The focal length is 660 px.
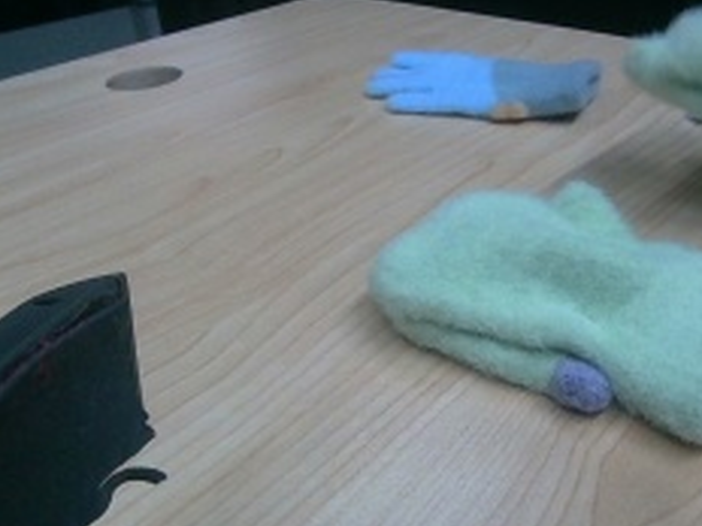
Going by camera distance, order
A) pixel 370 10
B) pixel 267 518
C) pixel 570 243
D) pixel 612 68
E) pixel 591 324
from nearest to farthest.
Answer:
1. pixel 267 518
2. pixel 591 324
3. pixel 570 243
4. pixel 612 68
5. pixel 370 10

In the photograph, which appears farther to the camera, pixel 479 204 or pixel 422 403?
pixel 479 204

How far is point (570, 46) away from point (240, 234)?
0.973 feet

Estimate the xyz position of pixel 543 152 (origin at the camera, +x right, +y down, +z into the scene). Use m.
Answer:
(0.091, -0.052, 0.307)

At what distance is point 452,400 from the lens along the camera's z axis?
178 mm

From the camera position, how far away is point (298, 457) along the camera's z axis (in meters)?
0.166

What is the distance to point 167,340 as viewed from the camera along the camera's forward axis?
0.210m

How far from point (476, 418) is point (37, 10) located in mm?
1800

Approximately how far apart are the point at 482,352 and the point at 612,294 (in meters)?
0.040

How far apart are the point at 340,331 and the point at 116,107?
0.269m

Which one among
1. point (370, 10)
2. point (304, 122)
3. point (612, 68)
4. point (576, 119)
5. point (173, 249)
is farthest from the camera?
point (370, 10)

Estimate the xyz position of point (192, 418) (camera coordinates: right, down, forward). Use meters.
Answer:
(-0.043, 0.043, 0.181)

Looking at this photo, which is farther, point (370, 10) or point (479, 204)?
point (370, 10)

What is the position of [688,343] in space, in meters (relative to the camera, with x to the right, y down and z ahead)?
(0.087, 0.021, 0.162)

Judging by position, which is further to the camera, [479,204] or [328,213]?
[328,213]

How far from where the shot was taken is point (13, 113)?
0.409 m

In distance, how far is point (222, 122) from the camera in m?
0.371

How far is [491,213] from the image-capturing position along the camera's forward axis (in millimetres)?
207

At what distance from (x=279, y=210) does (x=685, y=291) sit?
162mm

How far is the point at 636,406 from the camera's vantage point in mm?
161

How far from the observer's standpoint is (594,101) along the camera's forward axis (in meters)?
0.356

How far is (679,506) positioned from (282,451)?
96mm

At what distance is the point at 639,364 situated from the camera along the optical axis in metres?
0.161
